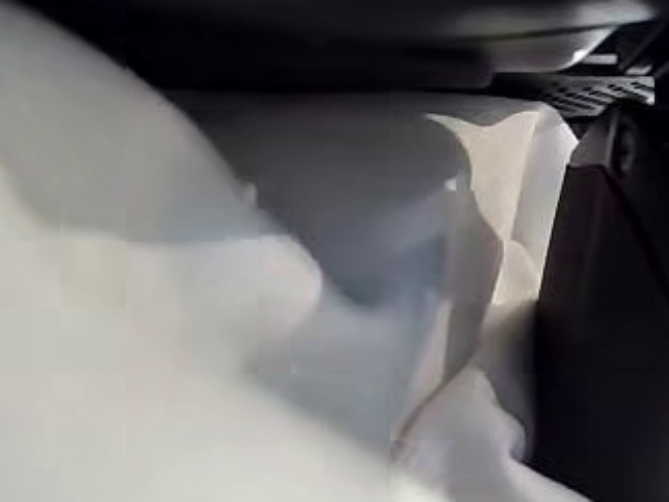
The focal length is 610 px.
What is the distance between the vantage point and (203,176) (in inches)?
2.54

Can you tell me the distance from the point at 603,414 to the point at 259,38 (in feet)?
0.176

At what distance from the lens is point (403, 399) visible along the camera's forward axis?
0.066m

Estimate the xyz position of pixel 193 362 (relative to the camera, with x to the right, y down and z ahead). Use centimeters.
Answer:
(-1.2, 1.0, 5.5)

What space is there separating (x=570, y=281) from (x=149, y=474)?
4.4cm

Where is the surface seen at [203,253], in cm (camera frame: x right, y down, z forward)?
(-1.2, 0.0, 5.9)

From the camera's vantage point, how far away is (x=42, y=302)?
5.2 cm

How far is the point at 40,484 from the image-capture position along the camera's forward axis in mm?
46

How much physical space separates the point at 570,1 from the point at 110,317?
0.146ft

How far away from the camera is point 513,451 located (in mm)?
63

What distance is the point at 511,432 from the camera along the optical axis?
0.065 metres

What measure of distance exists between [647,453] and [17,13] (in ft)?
0.243

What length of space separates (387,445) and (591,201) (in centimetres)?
3.3

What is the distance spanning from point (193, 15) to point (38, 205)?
0.069ft

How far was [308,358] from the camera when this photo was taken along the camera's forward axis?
0.062 meters

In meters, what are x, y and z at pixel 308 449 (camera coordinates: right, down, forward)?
(-0.002, 0.017, 0.053)

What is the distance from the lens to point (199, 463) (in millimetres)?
49

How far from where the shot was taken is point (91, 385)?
0.165 ft
